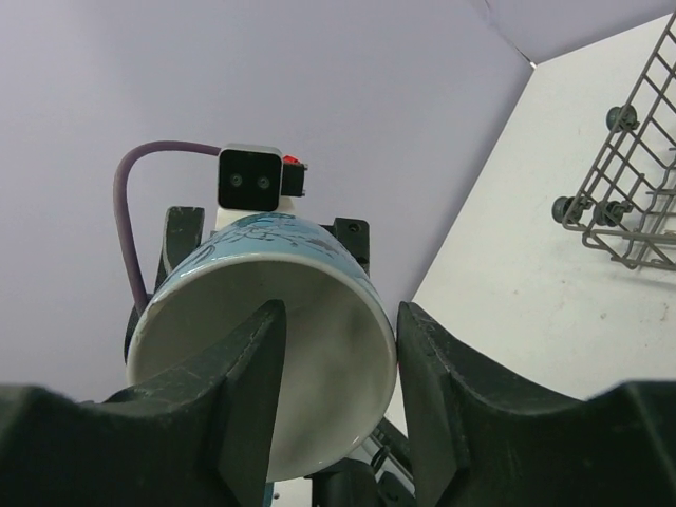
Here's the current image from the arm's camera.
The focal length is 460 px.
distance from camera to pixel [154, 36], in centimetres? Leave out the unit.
66.5

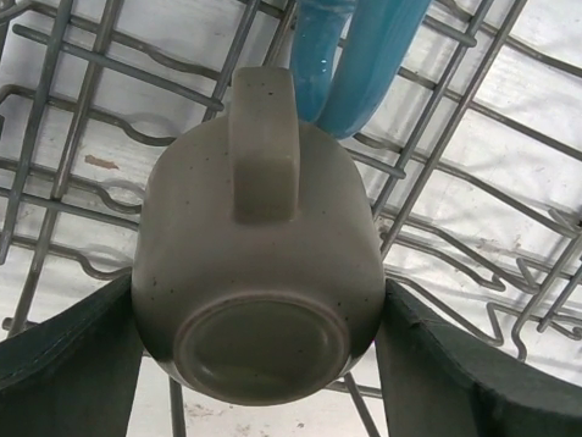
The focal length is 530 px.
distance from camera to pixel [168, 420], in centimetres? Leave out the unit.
26.9

